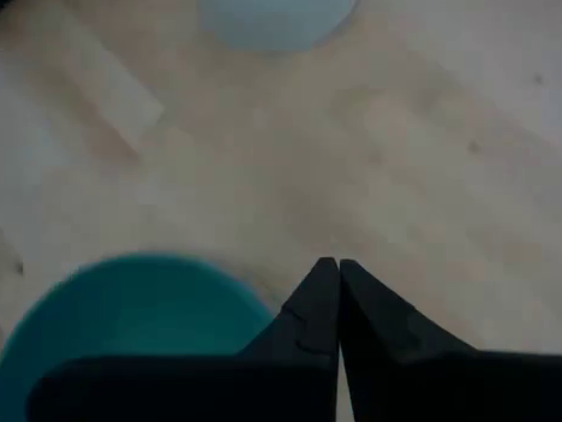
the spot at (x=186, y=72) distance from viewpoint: 343 mm.
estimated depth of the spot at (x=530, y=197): 262 mm.
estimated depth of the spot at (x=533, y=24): 291 mm.
